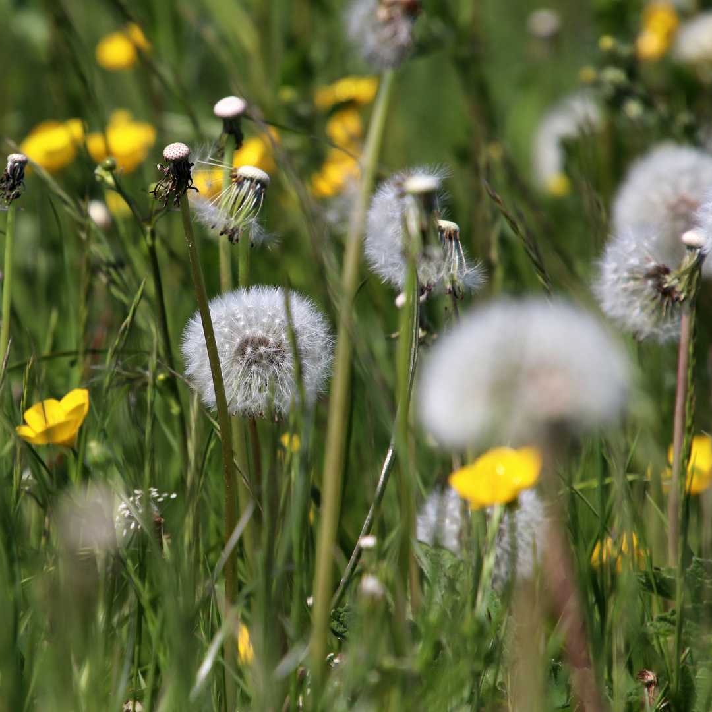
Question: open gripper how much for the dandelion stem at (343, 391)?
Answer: ~0.004m

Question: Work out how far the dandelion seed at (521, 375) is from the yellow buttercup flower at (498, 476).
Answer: ~0.089m

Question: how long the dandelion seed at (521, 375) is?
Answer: ~0.049m

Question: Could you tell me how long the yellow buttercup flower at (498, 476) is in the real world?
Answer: ~0.026m

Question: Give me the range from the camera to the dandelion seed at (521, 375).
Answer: ~0.288m

